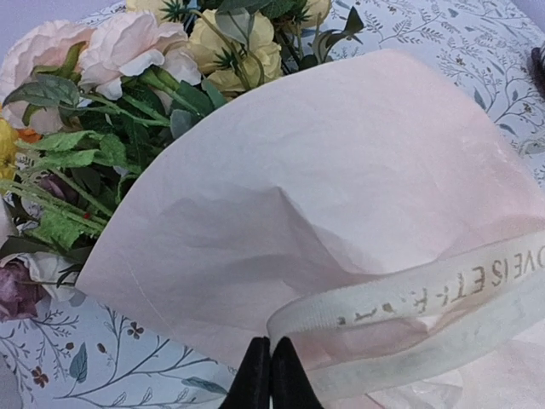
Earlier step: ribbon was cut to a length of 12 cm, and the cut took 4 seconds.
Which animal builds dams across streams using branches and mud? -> The beaver
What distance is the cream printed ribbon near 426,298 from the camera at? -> 9.3cm
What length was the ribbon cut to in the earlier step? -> The ribbon was cut to 12 cm.
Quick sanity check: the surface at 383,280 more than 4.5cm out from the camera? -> yes
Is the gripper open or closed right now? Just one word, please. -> Closed
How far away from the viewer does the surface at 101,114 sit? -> 14.5cm
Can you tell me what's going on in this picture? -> A dark gripper is at a cream printed ribbon over a sheet of pale pink wrapping paper, with a bunch of flowers beside it on a floral-patterned surface.
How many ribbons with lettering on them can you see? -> One ribbon
